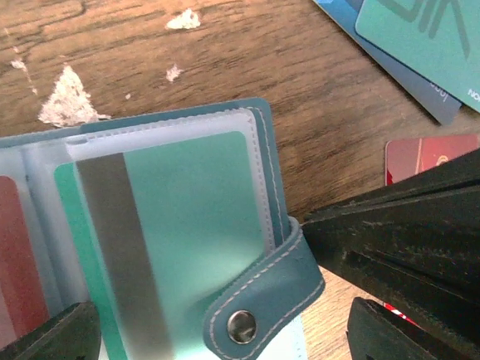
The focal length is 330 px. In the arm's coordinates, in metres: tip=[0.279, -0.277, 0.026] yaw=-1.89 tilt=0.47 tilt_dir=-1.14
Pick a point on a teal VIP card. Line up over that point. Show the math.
Teal VIP card: pixel (436, 36)
Going straight down, the gripper lands at: (223, 318)
Offset right in the picture: about 0.095 m
Offset up in the picture: about 0.094 m
Picture right, in the arm's axes = (cos(yaw), sin(yaw)) = (cos(-1.89), sin(-1.89)) = (-0.314, -0.949)
Picture up, in the arm's axes = (-sin(yaw), cos(yaw)) = (0.949, -0.314)
Move = offset right * picture right + offset up * picture up = 0.095 * (-0.314, -0.949) + 0.094 * (0.949, -0.314) = (0.059, -0.120) m
Target = tip + move = (0.279, -0.277) + (0.059, -0.120) = (0.338, -0.397) m
Length of the move = sqrt(0.059^2 + (-0.120)^2) = 0.134 m
Already lined up (within 0.02 m)? 0.134 >= 0.02, so no
